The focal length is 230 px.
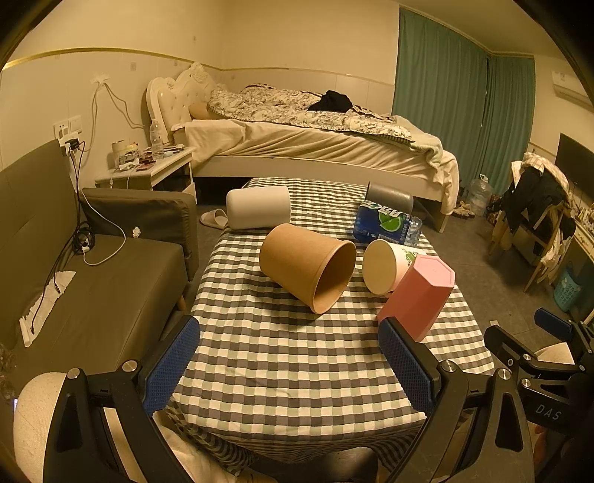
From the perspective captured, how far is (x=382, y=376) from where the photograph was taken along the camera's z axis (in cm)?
19.6

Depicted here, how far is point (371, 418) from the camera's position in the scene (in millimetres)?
160

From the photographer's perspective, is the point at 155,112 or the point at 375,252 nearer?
the point at 375,252

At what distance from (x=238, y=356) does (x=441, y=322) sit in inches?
10.26

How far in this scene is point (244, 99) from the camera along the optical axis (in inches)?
54.50

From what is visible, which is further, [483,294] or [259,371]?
[483,294]

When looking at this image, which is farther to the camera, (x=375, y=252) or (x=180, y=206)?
(x=180, y=206)

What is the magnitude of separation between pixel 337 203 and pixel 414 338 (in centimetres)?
35.8

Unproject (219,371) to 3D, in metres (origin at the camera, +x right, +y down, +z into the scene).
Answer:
(-0.066, 0.113, 0.193)

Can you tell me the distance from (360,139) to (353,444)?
1376 mm

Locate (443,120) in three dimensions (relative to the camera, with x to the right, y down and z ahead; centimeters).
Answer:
(208.4, -180.4, 215.3)

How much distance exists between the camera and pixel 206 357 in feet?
0.665

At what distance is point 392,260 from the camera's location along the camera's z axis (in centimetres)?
25.3

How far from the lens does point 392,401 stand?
6.80 inches

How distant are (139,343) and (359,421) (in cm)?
51.6

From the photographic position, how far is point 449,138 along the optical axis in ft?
7.478

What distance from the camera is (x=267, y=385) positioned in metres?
0.187

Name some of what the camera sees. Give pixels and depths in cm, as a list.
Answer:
- blue bottle (386, 225): 33.3 cm
- grey cup (389, 194): 42.3 cm
- counter (297, 356): 21.4 cm
- pink cup (418, 297): 18.8 cm
- brown paper cup (308, 265): 22.1 cm
- white printed cup (386, 265): 26.3 cm
